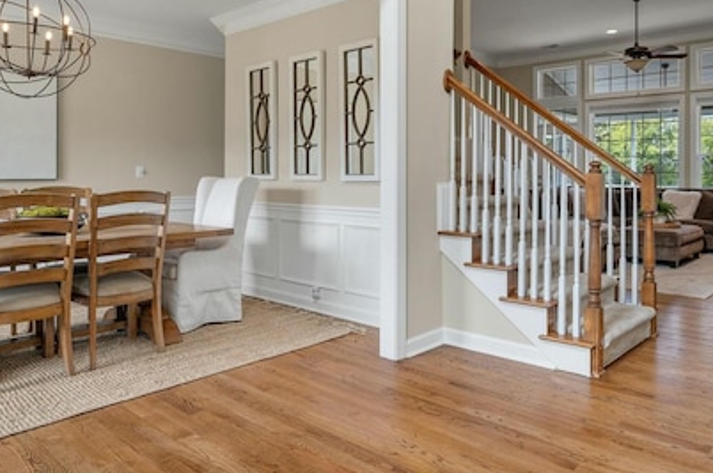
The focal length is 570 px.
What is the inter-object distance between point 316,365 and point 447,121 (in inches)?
64.7

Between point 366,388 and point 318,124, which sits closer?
point 366,388

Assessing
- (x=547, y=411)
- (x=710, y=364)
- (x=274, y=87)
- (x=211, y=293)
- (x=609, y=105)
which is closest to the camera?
(x=547, y=411)

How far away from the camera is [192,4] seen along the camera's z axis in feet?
17.2

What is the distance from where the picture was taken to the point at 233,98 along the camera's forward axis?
17.8ft

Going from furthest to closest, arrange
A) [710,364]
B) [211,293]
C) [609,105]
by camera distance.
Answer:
[609,105] > [211,293] > [710,364]

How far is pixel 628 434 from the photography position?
7.64 feet

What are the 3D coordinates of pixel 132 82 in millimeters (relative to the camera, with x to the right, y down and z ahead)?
(-2432, -1686, 6166)

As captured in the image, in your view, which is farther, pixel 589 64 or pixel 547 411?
pixel 589 64

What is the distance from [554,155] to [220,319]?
2.54 metres

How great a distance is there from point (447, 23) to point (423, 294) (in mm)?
1676

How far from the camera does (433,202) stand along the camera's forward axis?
136 inches

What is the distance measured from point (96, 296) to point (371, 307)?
1843mm

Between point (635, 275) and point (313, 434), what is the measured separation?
2.38 m

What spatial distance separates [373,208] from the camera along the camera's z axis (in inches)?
167

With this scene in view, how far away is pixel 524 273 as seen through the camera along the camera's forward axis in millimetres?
3197

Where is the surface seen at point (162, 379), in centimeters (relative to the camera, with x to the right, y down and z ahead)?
(-100, 73, 307)

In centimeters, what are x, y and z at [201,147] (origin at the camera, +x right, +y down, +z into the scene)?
(-186, -108, 686)

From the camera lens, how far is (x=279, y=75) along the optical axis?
16.3 feet

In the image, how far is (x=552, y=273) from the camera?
11.9 ft

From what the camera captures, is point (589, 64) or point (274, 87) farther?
point (589, 64)

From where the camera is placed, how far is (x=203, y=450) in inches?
90.5

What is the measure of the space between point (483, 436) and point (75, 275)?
2.64 m
